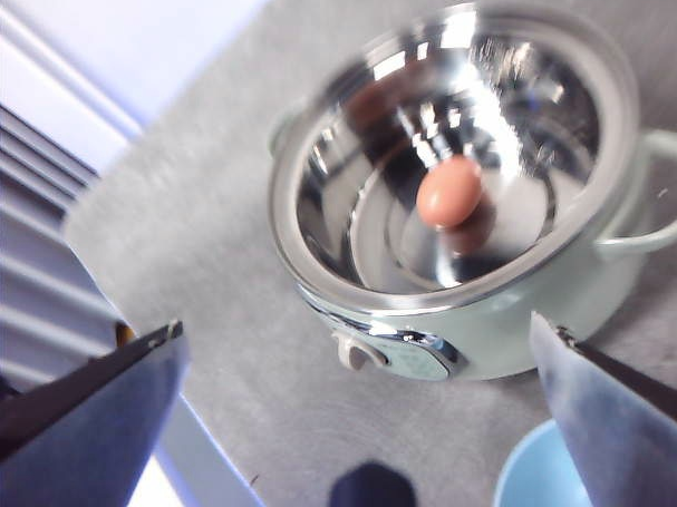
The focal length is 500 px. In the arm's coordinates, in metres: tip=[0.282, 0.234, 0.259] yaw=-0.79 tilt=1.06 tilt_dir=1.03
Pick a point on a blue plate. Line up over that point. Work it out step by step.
Blue plate: at (540, 476)
Going straight down, the gripper lands at: (500, 479)
Offset right in the picture ≈ 0.020 m
Offset up in the picture ≈ 0.004 m
Picture right, in the arm's axes = (cos(yaw), sin(yaw)) = (cos(-0.79), sin(-0.79)) = (0.704, -0.710)
Picture up, in the arm's axes = (-sin(yaw), cos(yaw)) = (0.710, 0.704)
Move = offset right × picture right + offset up × picture up = 0.020 × (0.704, -0.710) + 0.004 × (0.710, 0.704) = (0.017, -0.011) m
Goal = tip + move = (0.282, 0.234) + (0.017, -0.011) = (0.299, 0.223) m
Distance to move = √(0.017² + (-0.011)²) = 0.02025 m
Lined up before moving (within 0.02 m)? 0.02025 ≥ 0.02, so no
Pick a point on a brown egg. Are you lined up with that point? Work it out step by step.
Brown egg: at (451, 188)
Going straight down, the gripper lands at: (500, 479)
Offset right in the picture ≈ 0.001 m
Offset up in the picture ≈ 0.180 m
Picture right, in the arm's axes = (cos(yaw), sin(yaw)) = (cos(-0.79), sin(-0.79)) = (0.704, -0.710)
Picture up, in the arm's axes = (-sin(yaw), cos(yaw)) = (0.710, 0.704)
Move = offset right × picture right + offset up × picture up = 0.001 × (0.704, -0.710) + 0.180 × (0.710, 0.704) = (0.129, 0.126) m
Goal = tip + move = (0.282, 0.234) + (0.129, 0.126) = (0.411, 0.360) m
Distance to move = √(0.129² + 0.126²) = 0.180 m
Lined up (within 0.02 m)? 0.180 ≥ 0.02, so no
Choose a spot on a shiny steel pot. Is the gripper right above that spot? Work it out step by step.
Shiny steel pot: at (515, 88)
Going straight down, the gripper lands at: (500, 479)
Offset right in the picture ≈ 0.058 m
Offset up in the picture ≈ 0.241 m
Picture right, in the arm's axes = (cos(yaw), sin(yaw)) = (cos(-0.79), sin(-0.79)) = (0.704, -0.710)
Picture up, in the arm's axes = (-sin(yaw), cos(yaw)) = (0.710, 0.704)
Move = offset right × picture right + offset up × picture up = 0.058 × (0.704, -0.710) + 0.241 × (0.710, 0.704) = (0.212, 0.128) m
Goal = tip + move = (0.282, 0.234) + (0.212, 0.128) = (0.494, 0.362) m
Distance to move = √(0.212² + 0.128²) = 0.248 m
Lined up (within 0.02 m)? 0.248 ≥ 0.02, so no
